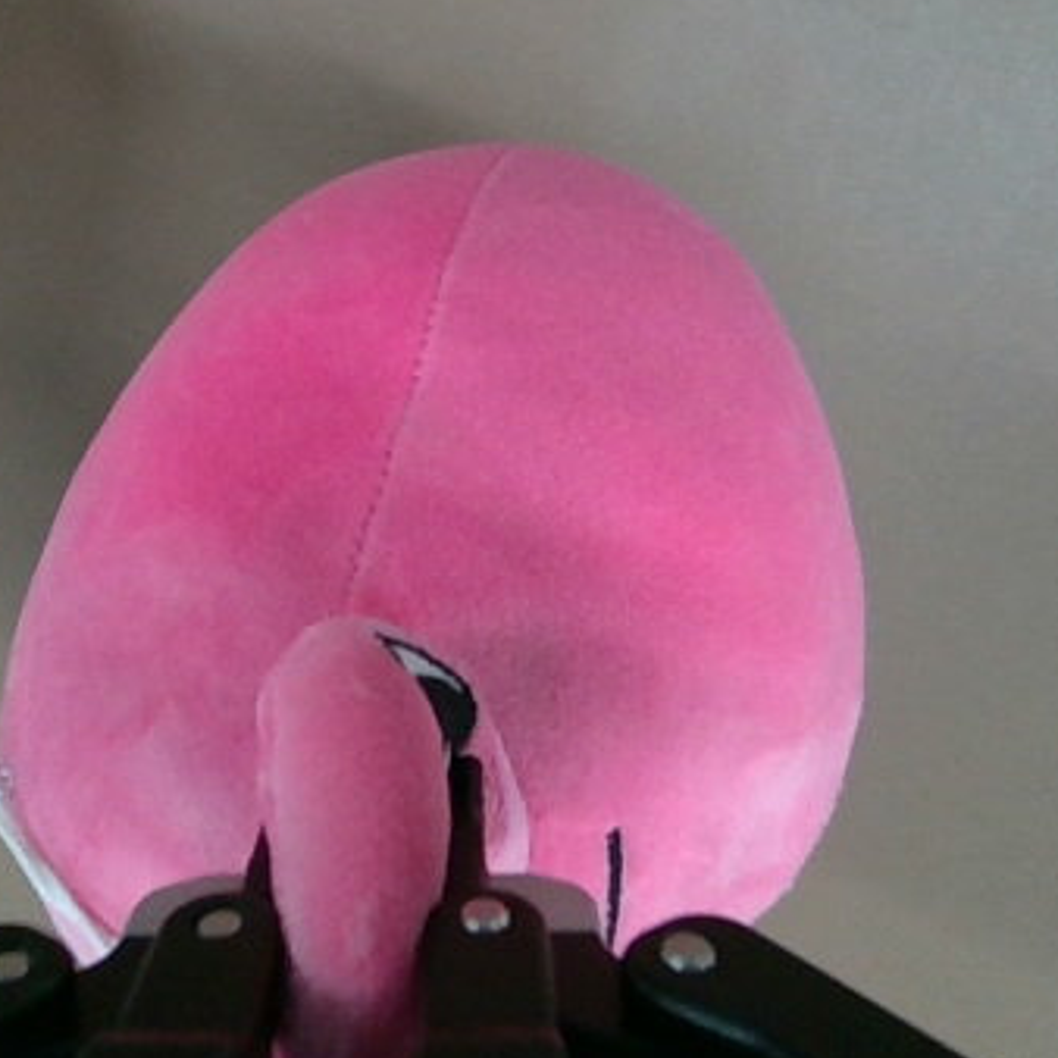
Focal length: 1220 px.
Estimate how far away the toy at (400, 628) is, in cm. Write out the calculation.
Real span ≈ 14.0 cm
Edge pixels: (25, 837), (815, 398)
Apparent span = √((815 − 25)² + (837 − 398)²) = 904 px
Distance = focal length × real span / apparent span = 1220 × 14.0 / 904 = 18.9 cm
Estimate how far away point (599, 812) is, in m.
0.169
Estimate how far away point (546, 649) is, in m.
0.174
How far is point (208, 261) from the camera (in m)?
0.482
